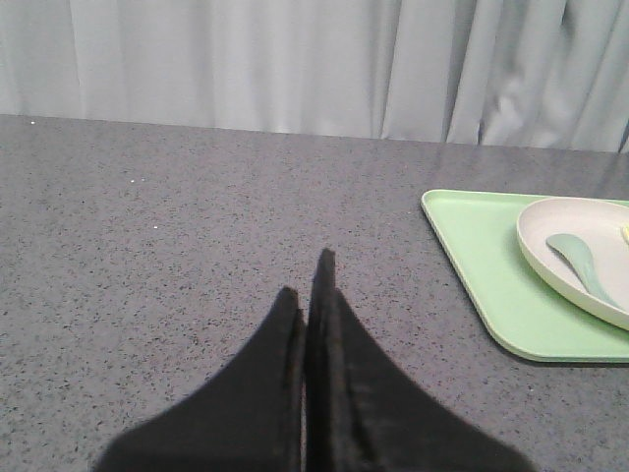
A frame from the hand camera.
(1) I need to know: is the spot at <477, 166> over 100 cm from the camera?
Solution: No.
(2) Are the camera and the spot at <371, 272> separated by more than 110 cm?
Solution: No.
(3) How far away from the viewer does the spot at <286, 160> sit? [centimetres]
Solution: It's about 65.7 cm away.
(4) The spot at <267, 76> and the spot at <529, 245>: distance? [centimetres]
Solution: Just about 42.6 cm.
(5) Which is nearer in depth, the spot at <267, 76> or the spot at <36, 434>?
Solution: The spot at <36, 434>.
